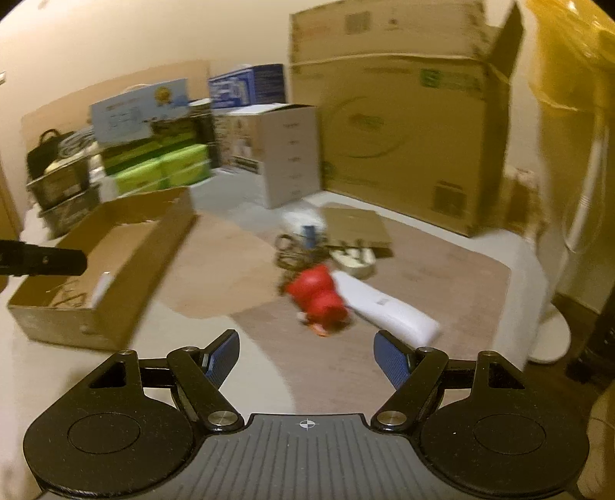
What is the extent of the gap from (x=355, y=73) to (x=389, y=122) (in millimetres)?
105

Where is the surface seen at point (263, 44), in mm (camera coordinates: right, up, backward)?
(-238, 1136, -1288)

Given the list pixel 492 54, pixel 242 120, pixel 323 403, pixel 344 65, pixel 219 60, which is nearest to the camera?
pixel 323 403

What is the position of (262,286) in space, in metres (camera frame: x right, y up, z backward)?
(-0.054, -0.044, -0.348)

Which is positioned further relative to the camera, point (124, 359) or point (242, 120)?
point (242, 120)

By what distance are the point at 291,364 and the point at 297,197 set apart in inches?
14.75

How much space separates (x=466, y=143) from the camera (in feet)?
1.132

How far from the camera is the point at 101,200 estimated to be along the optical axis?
63.6 cm

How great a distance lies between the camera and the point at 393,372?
0.099m

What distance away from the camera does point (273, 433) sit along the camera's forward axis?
0.051 m

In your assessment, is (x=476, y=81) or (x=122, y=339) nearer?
(x=122, y=339)

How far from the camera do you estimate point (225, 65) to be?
1562mm

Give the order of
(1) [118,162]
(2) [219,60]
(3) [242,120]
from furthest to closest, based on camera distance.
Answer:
(2) [219,60] → (1) [118,162] → (3) [242,120]

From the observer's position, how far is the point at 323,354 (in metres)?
0.259

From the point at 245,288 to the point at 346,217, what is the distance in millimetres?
175

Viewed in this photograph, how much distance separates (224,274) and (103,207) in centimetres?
36.2

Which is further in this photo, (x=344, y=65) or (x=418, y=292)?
(x=344, y=65)

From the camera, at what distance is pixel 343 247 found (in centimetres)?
36.6

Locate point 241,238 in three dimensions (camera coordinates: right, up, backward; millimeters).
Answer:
(-104, 19, -449)

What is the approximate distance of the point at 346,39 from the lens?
39.9cm

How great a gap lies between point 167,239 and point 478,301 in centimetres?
43.7

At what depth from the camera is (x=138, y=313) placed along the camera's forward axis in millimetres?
308

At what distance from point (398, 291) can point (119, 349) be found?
0.327m
